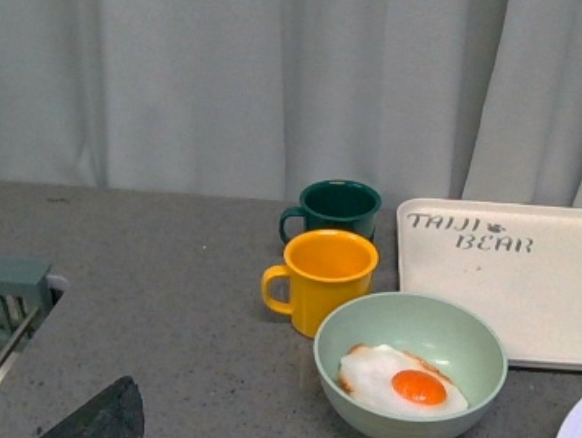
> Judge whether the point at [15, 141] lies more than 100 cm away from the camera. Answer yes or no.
No.
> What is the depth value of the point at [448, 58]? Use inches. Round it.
The point at [448, 58] sits about 26 in away.
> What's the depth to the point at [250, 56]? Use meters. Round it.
The point at [250, 56] sits about 0.69 m away.
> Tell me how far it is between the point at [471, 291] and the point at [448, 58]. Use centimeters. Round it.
It comes to 23 cm.
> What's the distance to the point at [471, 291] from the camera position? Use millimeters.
Maybe 600 mm.
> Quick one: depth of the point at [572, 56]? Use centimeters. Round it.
Its depth is about 65 cm.
